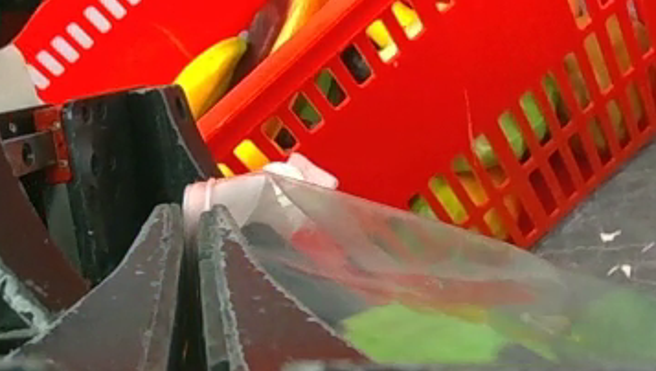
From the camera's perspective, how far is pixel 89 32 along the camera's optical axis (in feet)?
1.86

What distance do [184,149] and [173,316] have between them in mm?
143

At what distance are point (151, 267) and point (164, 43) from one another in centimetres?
51.1

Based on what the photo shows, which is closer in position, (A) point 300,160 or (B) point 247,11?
(A) point 300,160

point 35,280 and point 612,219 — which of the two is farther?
point 612,219

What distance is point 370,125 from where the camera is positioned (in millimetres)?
379

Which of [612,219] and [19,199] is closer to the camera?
[19,199]

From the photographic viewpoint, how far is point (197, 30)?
1.972ft

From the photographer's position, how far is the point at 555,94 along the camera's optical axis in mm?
438

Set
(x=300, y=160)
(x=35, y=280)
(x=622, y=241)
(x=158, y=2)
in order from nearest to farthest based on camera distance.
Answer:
(x=35, y=280)
(x=300, y=160)
(x=622, y=241)
(x=158, y=2)

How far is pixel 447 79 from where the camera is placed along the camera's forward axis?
0.39 meters

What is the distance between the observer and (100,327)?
0.285 feet

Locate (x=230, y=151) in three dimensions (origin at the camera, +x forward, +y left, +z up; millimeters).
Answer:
(333, 42, 14)

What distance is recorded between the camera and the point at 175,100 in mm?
243

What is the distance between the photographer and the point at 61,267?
5.81 inches

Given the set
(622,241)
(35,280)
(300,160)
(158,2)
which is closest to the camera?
(35,280)

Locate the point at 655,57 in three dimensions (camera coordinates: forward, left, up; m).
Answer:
(0.458, -0.174, 0.070)

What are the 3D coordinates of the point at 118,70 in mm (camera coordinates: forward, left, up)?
(588, 160, 87)

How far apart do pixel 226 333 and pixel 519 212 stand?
1.331 ft

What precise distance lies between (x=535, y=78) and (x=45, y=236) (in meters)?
0.32

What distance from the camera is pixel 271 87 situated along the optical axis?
327mm

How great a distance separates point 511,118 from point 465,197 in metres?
0.05
